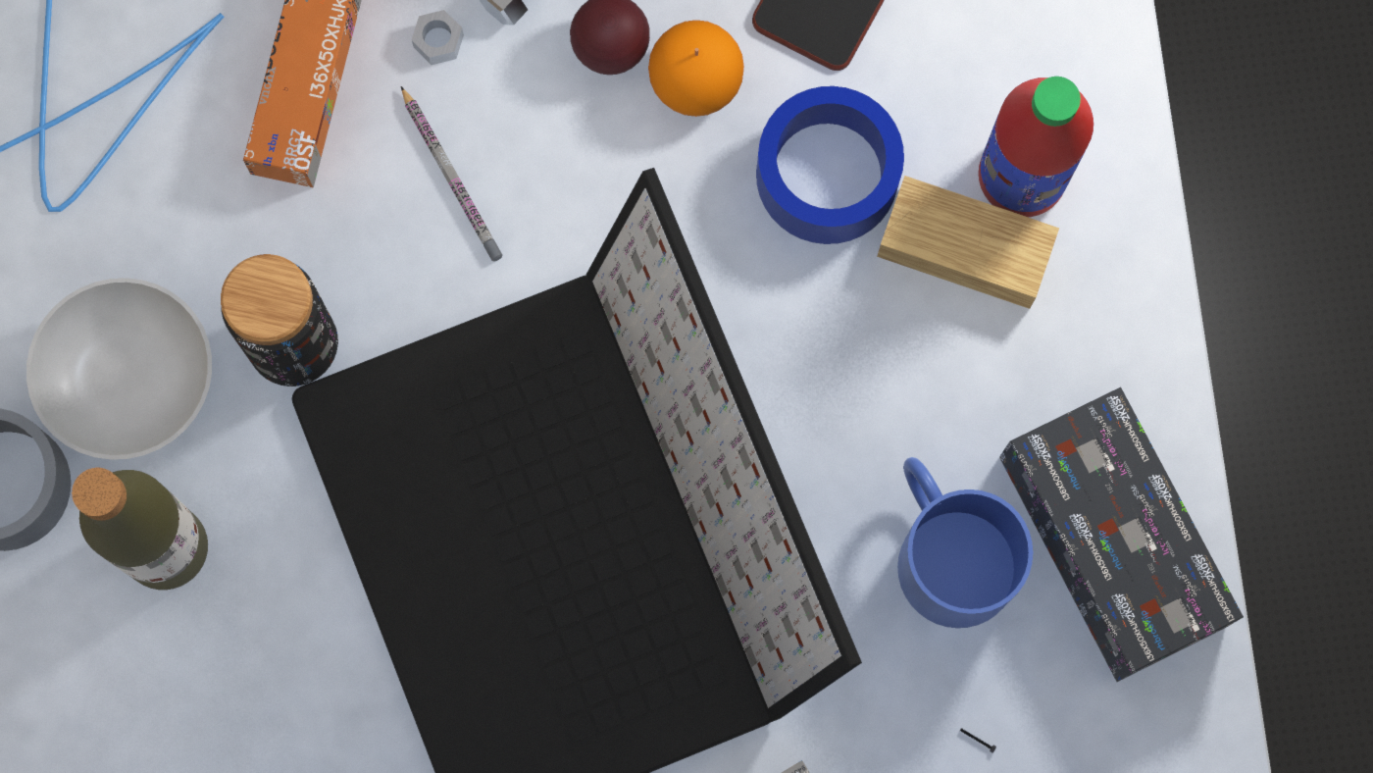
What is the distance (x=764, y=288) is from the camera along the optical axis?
1942 mm

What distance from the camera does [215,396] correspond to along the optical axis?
1.92m

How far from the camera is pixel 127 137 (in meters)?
1.96

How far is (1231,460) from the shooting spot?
8.504 feet

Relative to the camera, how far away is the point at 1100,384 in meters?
1.93

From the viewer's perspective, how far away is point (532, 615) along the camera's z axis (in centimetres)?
188.1

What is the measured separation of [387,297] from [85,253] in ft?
0.71

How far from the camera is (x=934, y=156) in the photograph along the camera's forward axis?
1962 millimetres

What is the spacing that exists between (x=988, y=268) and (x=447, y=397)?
38.5cm

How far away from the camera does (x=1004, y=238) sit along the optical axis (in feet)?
6.28

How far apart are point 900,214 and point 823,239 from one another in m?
0.06

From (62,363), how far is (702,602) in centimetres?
47.5

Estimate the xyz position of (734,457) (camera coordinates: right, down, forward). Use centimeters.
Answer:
(3.0, 4.5, 175.3)

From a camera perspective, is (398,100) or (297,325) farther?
(398,100)

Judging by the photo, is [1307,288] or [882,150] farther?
[1307,288]

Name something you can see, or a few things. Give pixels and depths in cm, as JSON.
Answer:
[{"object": "pencil", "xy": [451, 177], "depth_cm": 194.8}, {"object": "bottle", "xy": [139, 527], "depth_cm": 173.5}]

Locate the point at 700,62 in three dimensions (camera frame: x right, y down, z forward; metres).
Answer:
(0.010, -0.225, 1.910)

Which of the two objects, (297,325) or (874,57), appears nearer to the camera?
(297,325)
